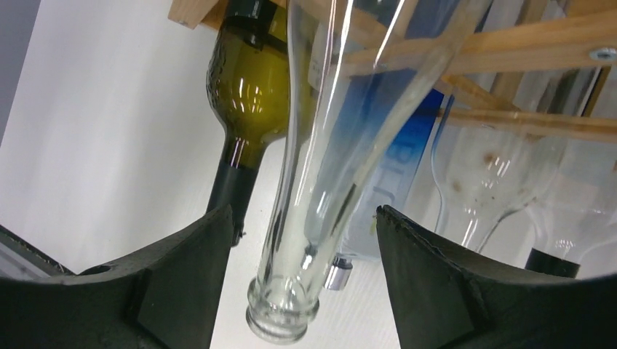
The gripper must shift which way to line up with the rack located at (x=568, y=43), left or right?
Right
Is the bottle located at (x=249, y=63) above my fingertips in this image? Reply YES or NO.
YES
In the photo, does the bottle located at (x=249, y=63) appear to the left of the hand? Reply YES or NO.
YES
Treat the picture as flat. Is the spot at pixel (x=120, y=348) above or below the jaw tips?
Below
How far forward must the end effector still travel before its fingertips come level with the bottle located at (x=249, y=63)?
~9.0 centimeters
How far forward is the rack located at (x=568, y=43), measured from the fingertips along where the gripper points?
~1.4 centimeters
